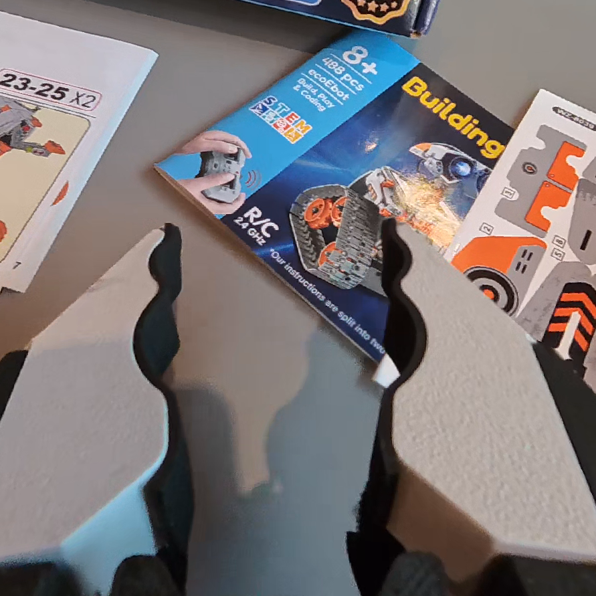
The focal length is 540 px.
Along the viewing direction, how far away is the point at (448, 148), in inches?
Roughly 8.7 in.
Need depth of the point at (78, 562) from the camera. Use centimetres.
Roughly 6.4 cm.
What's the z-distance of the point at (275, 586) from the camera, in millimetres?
Roughly 151 mm.
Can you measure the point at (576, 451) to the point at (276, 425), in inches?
Roughly 4.2 in.
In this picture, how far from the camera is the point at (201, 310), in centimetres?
Roughly 18.4 cm.
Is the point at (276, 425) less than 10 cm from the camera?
No.
